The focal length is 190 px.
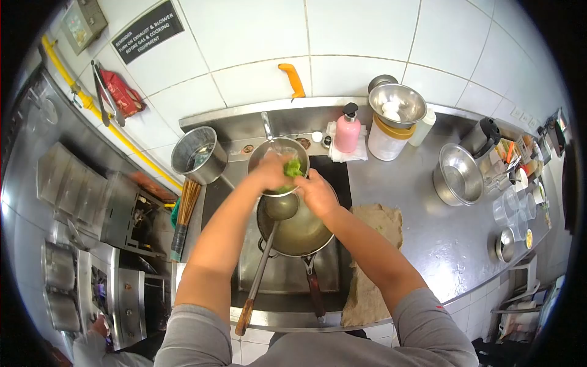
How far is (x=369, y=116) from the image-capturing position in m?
0.58

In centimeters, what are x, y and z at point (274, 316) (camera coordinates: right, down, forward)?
(-4.8, 39.7, 47.5)

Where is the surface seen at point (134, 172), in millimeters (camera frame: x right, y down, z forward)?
(-1148, -103, 1035)

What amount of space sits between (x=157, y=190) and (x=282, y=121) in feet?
4.54

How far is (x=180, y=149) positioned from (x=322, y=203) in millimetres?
580

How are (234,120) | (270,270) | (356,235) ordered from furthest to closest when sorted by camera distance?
1. (270,270)
2. (234,120)
3. (356,235)

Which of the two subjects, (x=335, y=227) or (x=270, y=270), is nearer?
(x=335, y=227)

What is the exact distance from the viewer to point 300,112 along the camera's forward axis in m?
0.60

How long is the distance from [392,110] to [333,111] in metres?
0.20

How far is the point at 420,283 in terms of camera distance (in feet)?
0.84

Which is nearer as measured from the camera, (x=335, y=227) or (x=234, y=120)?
(x=335, y=227)

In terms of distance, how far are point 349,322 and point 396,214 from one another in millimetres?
363

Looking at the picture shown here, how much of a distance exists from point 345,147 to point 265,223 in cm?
38.5

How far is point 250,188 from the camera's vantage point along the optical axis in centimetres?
39.0

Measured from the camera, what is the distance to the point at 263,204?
0.67m

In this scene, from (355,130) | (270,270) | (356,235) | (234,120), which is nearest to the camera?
(356,235)

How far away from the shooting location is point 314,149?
0.67 metres

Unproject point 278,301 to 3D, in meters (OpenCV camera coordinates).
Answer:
(-0.070, 0.723, 1.022)

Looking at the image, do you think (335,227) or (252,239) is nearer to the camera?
(335,227)

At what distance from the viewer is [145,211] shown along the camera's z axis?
4.652 feet

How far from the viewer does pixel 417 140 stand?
1.955 feet

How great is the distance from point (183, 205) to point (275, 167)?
15.73 inches

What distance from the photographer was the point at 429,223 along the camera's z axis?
50.5cm
